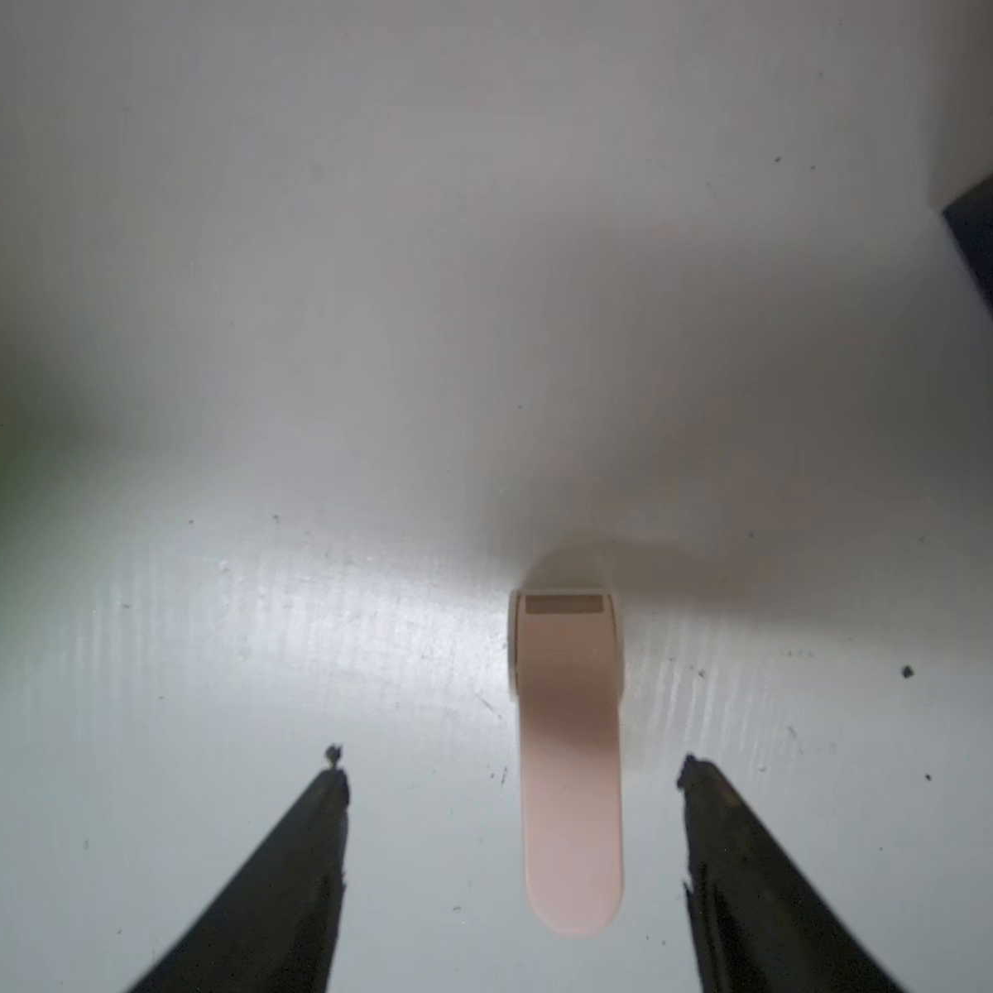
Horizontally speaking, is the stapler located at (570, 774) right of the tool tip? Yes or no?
yes
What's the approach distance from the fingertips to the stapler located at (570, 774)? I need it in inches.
0.8
